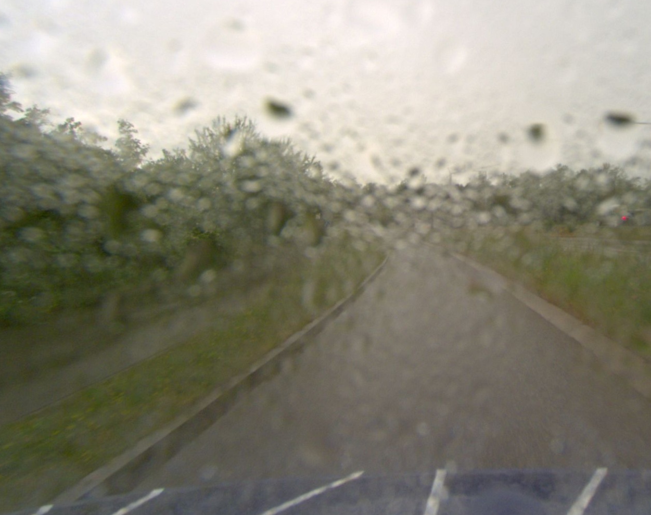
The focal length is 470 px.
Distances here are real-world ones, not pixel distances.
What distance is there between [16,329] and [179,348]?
10.2 ft

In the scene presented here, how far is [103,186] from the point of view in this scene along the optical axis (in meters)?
13.8

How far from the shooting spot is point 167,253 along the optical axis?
1559 cm

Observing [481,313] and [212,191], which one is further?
[212,191]

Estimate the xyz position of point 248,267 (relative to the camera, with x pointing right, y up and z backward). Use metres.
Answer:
(-2.48, -0.33, -18.55)

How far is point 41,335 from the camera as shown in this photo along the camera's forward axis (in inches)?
340

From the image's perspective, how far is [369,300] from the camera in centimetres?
1172

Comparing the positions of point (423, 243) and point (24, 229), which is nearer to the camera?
point (24, 229)

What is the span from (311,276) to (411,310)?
3.62 m

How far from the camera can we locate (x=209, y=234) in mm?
18689

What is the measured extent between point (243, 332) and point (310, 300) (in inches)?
116

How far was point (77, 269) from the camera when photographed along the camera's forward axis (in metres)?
10.9

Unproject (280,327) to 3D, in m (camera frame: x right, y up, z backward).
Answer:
(-0.57, -1.08, -7.89)

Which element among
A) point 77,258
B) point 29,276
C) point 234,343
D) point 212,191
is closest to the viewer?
point 234,343

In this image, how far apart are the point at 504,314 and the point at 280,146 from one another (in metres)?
20.7

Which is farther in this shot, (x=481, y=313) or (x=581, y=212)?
(x=581, y=212)

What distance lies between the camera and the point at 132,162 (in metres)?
21.6

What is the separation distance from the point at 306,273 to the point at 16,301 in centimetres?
580

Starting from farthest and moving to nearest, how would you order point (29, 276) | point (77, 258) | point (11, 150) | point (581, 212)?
1. point (581, 212)
2. point (11, 150)
3. point (77, 258)
4. point (29, 276)

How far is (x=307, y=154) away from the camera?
2814 centimetres

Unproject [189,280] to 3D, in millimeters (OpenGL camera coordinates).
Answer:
(-3720, -641, -15566)

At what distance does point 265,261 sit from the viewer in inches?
813

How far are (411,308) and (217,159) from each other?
1963cm
